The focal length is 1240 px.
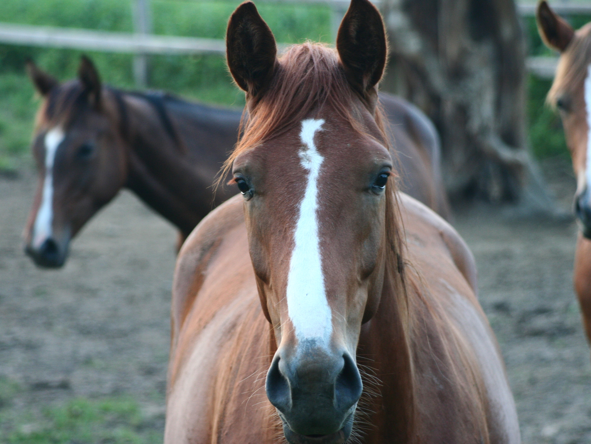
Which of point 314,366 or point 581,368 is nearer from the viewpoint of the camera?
point 314,366

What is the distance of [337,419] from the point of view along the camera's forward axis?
2.54 metres

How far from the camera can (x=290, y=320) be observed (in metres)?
2.56

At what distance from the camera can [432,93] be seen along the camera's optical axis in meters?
15.6

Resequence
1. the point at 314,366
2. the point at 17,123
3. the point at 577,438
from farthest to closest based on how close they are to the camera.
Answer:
1. the point at 17,123
2. the point at 577,438
3. the point at 314,366

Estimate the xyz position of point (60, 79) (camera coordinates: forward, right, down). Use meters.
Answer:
(22.58, -4.29, -2.60)

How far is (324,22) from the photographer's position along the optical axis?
79.4 feet

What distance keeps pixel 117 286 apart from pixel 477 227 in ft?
16.7

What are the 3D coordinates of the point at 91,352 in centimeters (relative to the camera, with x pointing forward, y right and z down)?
(911, -150, 96)

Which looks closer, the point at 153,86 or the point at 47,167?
the point at 47,167

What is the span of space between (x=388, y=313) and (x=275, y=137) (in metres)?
0.57

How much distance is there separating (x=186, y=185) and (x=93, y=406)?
158 cm

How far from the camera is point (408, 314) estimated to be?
3.40 metres

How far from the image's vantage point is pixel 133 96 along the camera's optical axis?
28.3 feet

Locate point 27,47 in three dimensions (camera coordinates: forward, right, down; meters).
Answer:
(23.85, -5.17, -3.36)

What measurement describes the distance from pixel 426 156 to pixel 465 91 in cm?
567

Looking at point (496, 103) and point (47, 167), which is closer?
point (47, 167)

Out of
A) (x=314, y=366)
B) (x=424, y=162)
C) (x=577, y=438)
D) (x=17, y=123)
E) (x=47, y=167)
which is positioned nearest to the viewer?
(x=314, y=366)

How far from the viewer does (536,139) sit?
63.6 ft

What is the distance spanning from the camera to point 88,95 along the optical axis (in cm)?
826

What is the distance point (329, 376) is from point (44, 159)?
5.94 metres

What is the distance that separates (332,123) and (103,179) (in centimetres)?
530

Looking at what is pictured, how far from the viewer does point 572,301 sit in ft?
34.6
